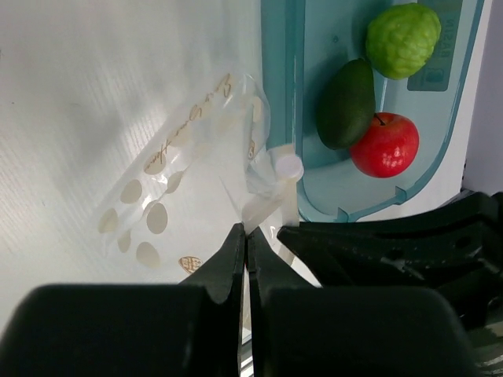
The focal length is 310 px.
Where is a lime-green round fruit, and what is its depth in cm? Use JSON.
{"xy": [402, 40], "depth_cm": 30.7}
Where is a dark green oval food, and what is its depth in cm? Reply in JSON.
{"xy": [346, 104], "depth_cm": 31.5}
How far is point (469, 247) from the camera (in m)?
0.137
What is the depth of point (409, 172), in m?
0.385
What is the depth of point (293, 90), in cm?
23.5
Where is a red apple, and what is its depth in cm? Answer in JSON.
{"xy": [384, 144], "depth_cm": 34.6}
